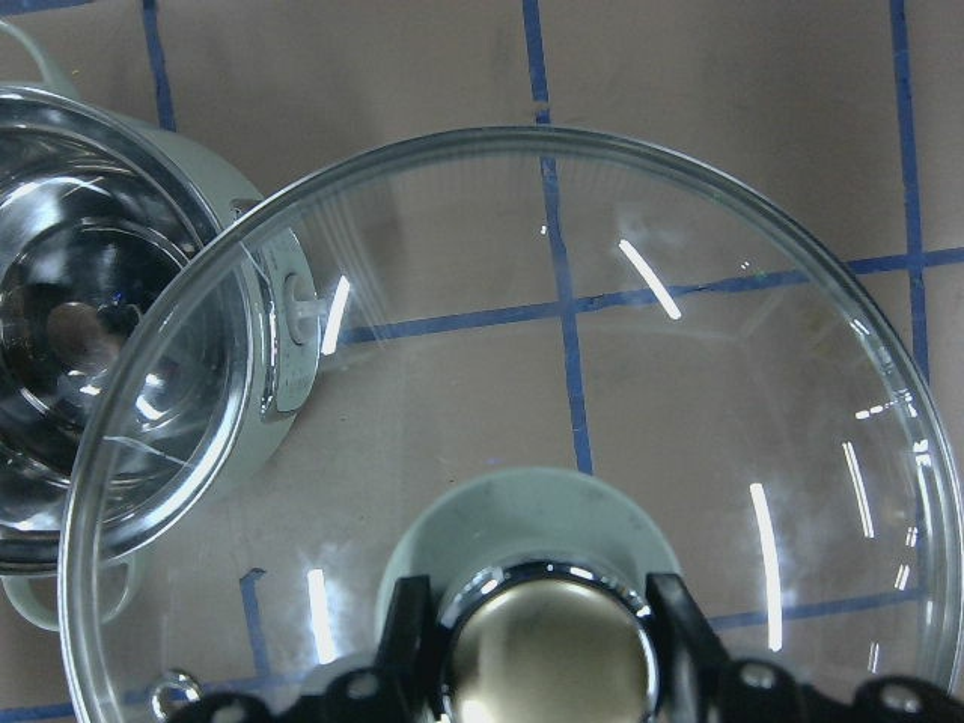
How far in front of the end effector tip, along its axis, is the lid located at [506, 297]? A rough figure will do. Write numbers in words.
Three hundred sixteen millimetres
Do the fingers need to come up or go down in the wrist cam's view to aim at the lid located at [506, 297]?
Up
